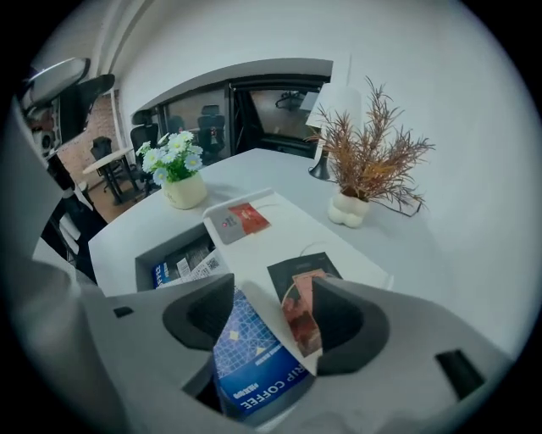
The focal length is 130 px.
1. Give the pixel coordinates of a red packet. Answer "N/A" if you can't see it.
(251, 218)
2. Find the white lid and give the pixel. Answer "N/A" if you can't see it.
(279, 225)
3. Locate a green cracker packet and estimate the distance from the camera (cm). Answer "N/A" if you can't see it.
N/A
4. Which is closest to the camera between the dark packet and the surface at (168, 223)? Answer "N/A" if you can't see it.
the dark packet
